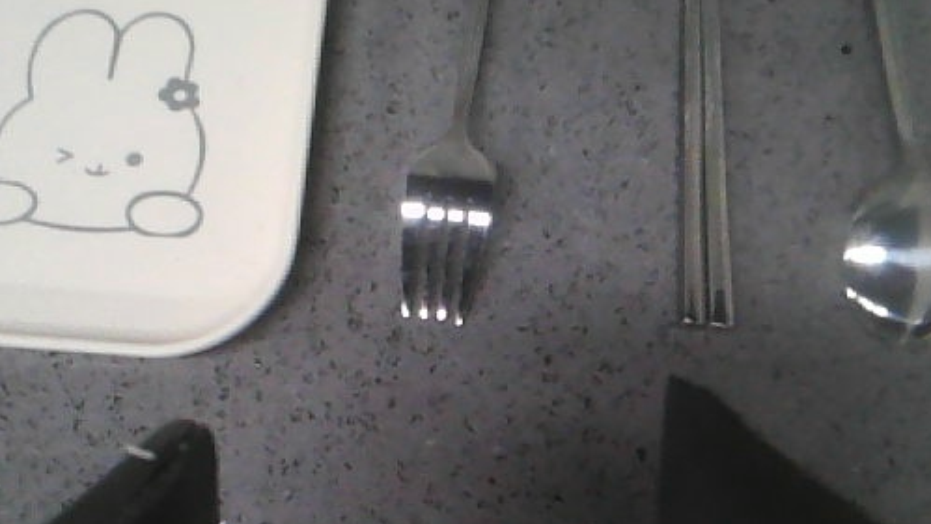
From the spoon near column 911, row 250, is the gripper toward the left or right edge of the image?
Left
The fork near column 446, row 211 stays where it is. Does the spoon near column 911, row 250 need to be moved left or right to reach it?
Left
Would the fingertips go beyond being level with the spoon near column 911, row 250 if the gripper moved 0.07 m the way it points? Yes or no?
No
